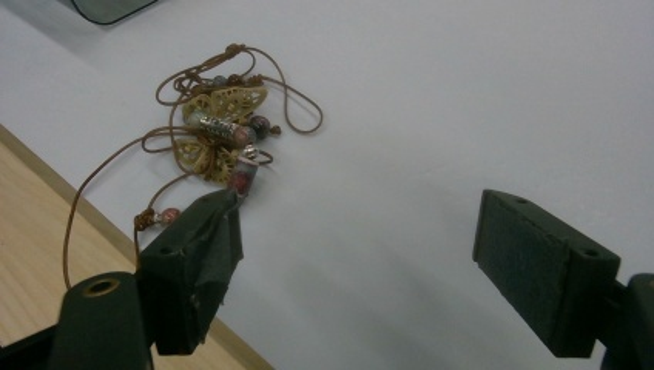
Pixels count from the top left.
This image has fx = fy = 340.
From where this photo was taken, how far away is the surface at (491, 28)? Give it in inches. Approx. 8.2 in
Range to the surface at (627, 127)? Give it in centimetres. Approx. 16.1 cm
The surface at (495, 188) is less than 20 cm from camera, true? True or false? True
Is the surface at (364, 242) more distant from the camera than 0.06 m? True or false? True
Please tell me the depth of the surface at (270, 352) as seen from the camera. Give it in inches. Approx. 4.3 in
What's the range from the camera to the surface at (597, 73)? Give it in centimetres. Approx. 18.5 cm
